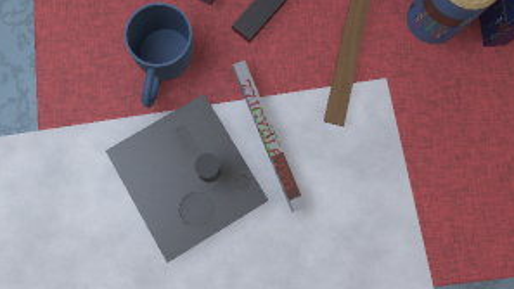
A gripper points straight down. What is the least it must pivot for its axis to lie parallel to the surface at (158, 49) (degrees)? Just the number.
90

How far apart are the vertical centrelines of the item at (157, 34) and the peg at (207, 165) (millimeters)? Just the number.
154

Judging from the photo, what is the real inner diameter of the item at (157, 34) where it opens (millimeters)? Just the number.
69

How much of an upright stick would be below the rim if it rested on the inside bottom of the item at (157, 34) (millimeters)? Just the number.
69

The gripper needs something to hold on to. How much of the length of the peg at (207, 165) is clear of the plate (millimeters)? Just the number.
62

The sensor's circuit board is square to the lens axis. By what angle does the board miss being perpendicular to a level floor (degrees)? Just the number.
81

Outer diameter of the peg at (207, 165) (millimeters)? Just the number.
26

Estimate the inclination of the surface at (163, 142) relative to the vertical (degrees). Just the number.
90

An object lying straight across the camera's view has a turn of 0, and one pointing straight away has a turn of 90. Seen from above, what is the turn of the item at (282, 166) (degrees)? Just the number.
68

